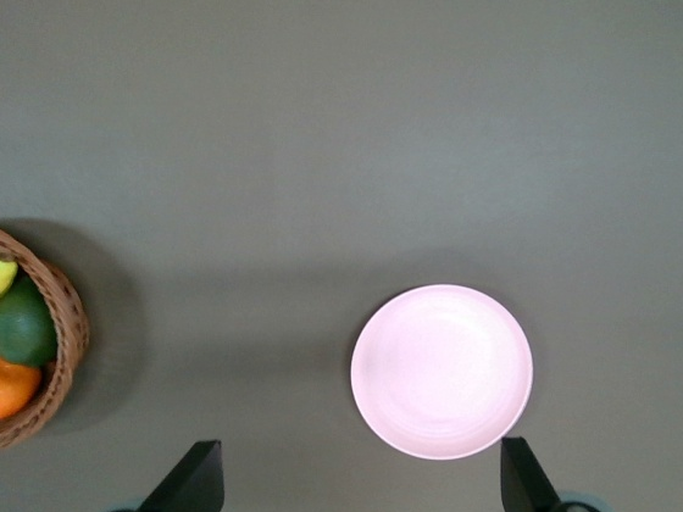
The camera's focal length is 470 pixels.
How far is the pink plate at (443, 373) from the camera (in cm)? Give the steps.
Real size ≈ 19.7 cm
Edge pixels: (351, 371), (532, 371)
Size in the image = 532 - 351 = 181 px
Depth = focal length · real size / size in the image = 470 · 19.7 / 181 = 51.2 cm
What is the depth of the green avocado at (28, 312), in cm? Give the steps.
Real size ≈ 8.9 cm
Edge pixels: (28, 277), (28, 365)
Size in the image = 365 - 277 = 88 px
Depth = focal length · real size / size in the image = 470 · 8.9 / 88 = 47.5 cm
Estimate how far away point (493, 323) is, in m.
0.52
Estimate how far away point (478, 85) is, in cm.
49.4
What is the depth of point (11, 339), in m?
0.46
